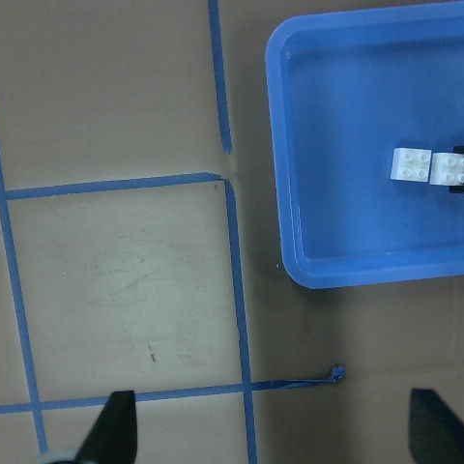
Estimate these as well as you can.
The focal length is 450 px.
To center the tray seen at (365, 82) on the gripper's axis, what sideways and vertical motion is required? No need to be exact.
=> Move the gripper 12 centimetres right and 18 centimetres up.
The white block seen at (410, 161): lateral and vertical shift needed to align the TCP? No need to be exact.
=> Move 16 centimetres right and 10 centimetres up.
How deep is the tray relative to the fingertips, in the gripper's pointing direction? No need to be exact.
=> 32 centimetres more.
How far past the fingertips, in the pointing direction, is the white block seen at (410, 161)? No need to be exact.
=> 31 centimetres ahead.
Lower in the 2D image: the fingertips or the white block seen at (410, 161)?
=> In the 2D image, the fingertips appear lower than the white block seen at (410, 161).
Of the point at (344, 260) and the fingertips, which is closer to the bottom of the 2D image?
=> The fingertips are nearer the bottom of the 2D image than the point at (344, 260).
